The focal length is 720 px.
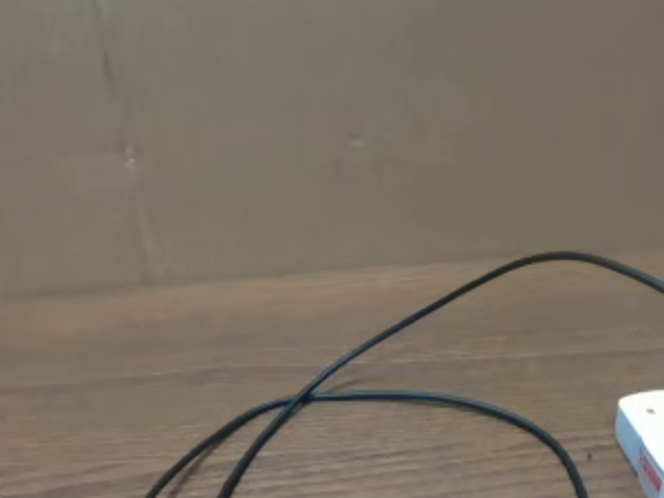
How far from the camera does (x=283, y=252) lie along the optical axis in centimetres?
64.1

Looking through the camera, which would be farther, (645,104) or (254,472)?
(645,104)

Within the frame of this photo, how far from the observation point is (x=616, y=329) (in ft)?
1.64

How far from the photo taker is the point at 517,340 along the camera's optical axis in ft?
1.64

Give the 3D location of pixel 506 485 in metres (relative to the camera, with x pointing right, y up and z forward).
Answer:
(0.090, -0.123, 0.364)

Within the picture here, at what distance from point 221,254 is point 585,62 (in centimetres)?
34.1

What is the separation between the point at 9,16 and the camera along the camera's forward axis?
57.0cm

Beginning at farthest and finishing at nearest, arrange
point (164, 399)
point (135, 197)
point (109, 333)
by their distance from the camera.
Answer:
1. point (135, 197)
2. point (109, 333)
3. point (164, 399)

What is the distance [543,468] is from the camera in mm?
374

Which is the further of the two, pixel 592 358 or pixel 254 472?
pixel 592 358

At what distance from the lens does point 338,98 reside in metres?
0.59

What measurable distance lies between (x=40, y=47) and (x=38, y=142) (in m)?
0.08

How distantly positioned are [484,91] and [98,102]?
1.035ft

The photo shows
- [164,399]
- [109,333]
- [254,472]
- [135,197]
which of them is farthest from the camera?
[135,197]

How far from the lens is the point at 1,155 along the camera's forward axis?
60.9 centimetres

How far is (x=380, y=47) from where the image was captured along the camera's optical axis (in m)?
0.58

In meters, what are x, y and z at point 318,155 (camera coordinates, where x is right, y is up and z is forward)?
(-0.012, 0.078, 0.611)

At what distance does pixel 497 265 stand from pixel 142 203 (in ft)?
1.03

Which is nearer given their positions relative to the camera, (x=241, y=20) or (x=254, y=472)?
(x=254, y=472)

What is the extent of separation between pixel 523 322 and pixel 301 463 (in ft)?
0.70

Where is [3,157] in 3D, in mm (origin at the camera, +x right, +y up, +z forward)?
(-281, 78, 610)

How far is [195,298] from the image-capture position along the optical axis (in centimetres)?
61.1

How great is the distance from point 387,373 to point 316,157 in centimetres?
21.6
